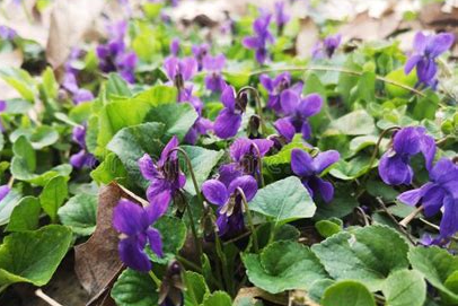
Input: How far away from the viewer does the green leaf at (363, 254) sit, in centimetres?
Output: 24.2 cm
